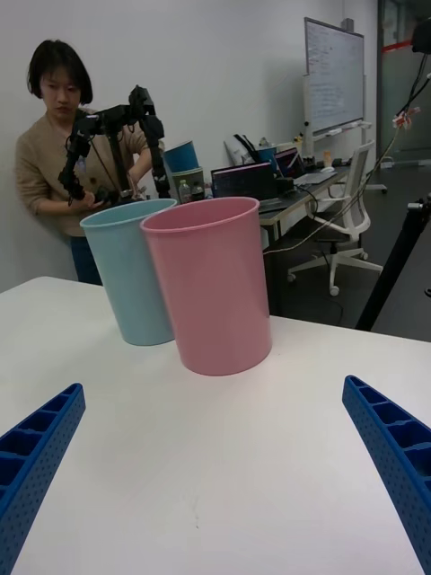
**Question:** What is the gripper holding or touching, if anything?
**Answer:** The gripper is open and is not holding anything.

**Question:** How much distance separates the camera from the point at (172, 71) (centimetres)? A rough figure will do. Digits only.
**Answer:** 211

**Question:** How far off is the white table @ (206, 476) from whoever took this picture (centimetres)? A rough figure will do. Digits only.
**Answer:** 36

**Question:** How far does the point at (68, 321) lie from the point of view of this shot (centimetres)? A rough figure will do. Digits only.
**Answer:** 76

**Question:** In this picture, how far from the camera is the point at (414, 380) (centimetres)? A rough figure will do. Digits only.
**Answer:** 42

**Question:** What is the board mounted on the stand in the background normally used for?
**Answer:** It is normally used for writing and drawing with markers that can be wiped off.

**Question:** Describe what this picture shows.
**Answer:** A pink bin and a light blue bin stand on a white table between two blue gripper fingers, with a person handling a black robotic device and an office area with desks, laptops and a whiteboard behind.

